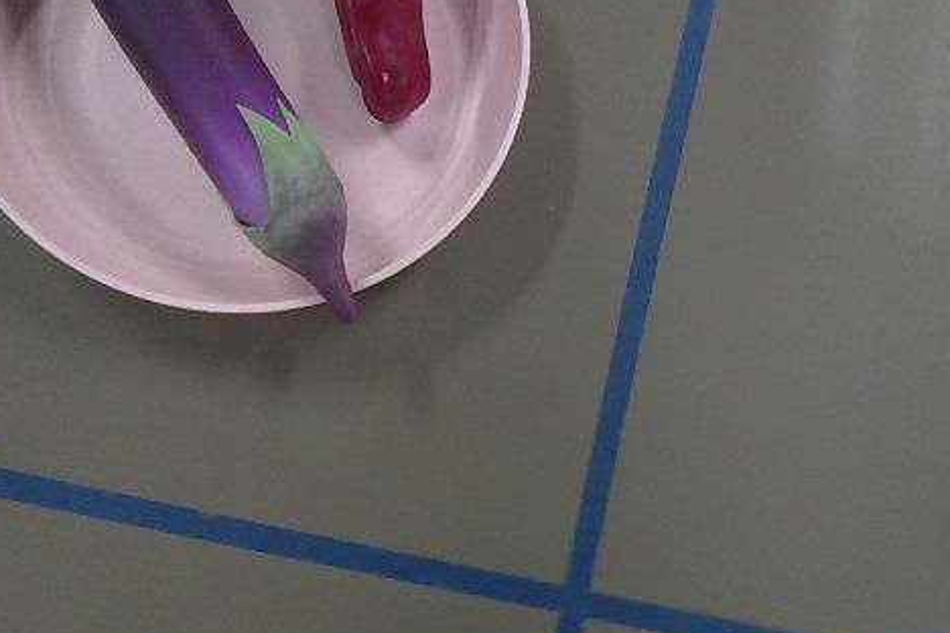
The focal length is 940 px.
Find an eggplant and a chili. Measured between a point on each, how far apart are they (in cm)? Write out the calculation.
Eggplant: at (177, 37), depth: about 29.9 cm
Chili: at (374, 7), depth: about 32.9 cm
Gap across the image: about 6.0 cm
Depth gap = 32.9 - 29.9 = 3.0 cm
Distance = sqrt(gap across the image^2 + depth gap^2) = sqrt(6.0^2 + 3.0^2) = 6.7 cm
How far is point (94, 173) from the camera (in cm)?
33.7
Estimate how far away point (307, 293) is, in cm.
33.7
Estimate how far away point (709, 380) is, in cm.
36.9
